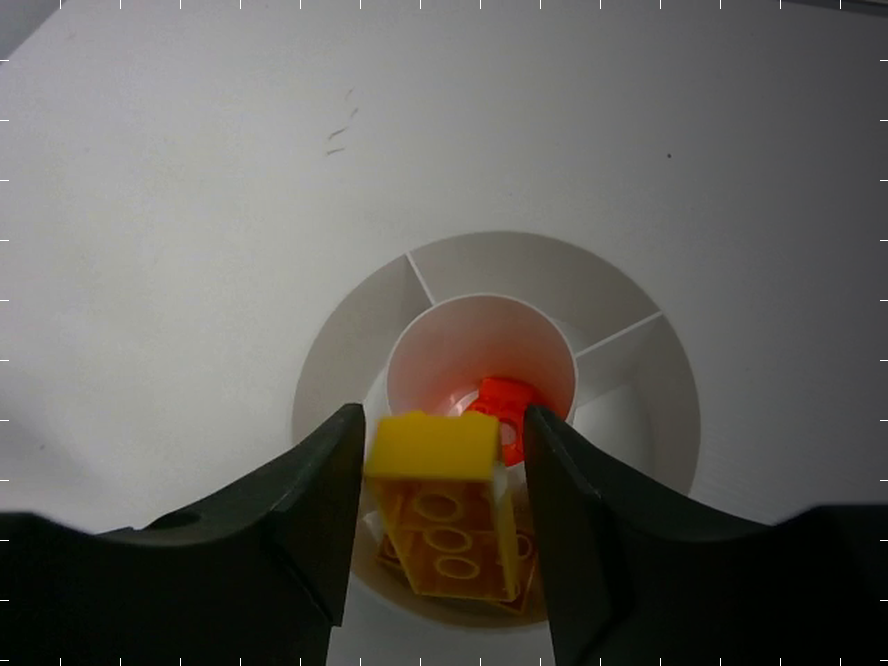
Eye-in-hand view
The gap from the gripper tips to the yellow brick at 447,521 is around 2.7 cm.
